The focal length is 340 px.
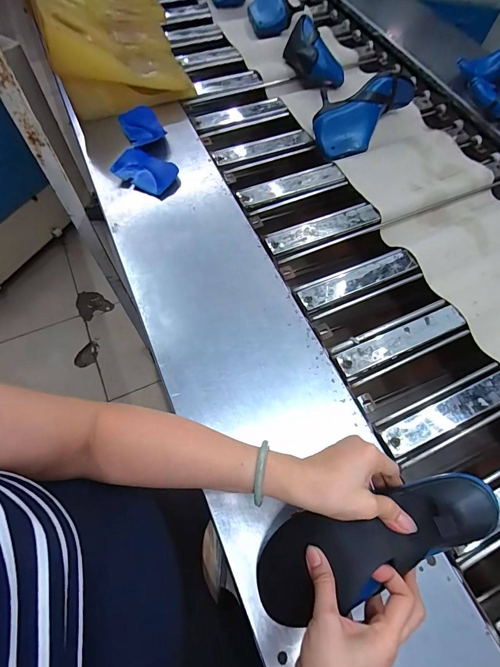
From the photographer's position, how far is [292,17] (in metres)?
1.04

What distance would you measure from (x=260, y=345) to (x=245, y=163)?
0.48 metres

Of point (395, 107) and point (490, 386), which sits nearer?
point (490, 386)

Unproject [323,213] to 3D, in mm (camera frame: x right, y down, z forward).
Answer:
(154, -249, 702)

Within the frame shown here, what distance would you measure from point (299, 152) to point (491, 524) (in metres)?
0.79

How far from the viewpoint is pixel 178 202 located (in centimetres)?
65.4

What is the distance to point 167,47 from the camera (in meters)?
0.80

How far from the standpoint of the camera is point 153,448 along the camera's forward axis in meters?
0.31

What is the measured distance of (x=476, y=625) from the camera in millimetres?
380

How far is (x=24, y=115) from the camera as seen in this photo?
19.27 inches

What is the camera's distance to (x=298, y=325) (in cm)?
53.8

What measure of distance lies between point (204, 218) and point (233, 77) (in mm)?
607

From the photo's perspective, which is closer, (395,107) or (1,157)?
(395,107)

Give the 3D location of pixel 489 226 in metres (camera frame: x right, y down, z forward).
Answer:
(0.513, -0.230, 0.720)

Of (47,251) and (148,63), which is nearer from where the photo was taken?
(148,63)

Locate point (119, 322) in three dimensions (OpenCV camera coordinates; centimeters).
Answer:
(-53.9, -4.7, 138.6)

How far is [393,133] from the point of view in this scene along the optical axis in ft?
2.81

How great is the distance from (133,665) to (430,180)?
93.3cm

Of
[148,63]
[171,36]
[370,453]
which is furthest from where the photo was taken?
[171,36]

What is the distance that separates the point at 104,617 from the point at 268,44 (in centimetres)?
137.2

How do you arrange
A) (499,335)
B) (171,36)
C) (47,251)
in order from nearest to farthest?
(499,335), (171,36), (47,251)

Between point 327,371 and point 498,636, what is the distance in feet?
1.21

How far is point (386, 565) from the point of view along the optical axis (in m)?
0.32
